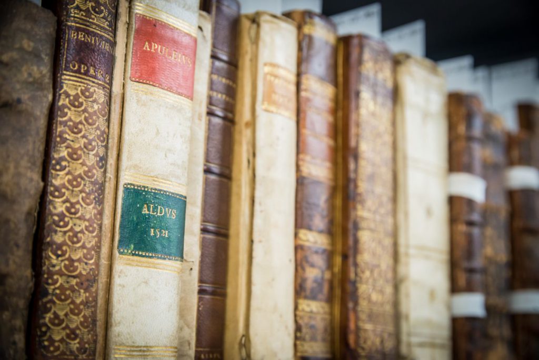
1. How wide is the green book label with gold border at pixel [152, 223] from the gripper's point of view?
1 inch
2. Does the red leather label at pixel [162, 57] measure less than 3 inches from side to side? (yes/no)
yes
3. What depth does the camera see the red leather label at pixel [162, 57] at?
19 inches
